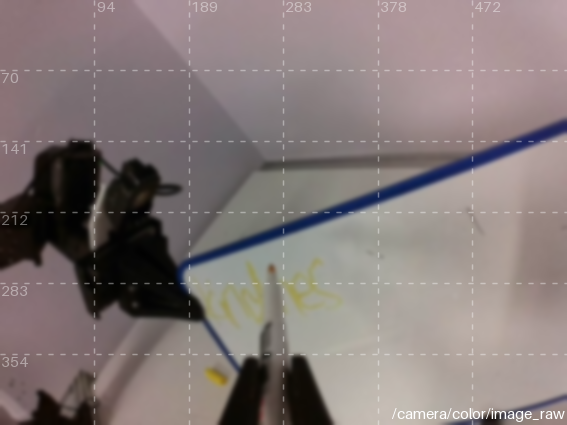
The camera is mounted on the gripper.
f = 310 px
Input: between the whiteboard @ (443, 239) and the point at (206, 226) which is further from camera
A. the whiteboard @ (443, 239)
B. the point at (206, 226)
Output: B
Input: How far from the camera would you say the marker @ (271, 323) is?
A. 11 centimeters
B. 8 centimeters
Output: A
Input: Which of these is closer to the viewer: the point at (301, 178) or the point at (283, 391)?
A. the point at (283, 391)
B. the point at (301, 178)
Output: A
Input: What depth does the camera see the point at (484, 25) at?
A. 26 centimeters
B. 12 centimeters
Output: A
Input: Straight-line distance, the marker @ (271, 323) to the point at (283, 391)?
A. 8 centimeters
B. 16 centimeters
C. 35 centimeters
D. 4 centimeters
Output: D
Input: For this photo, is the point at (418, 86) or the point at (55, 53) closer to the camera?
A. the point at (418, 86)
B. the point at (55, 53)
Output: A
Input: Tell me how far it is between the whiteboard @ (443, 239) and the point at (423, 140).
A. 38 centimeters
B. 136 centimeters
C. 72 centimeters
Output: A
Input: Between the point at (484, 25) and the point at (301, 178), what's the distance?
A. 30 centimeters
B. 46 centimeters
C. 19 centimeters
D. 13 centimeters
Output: B
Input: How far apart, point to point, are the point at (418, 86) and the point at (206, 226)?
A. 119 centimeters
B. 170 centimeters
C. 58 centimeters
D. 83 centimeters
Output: C
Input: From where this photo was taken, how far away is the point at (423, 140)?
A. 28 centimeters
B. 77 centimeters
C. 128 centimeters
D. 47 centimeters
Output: D
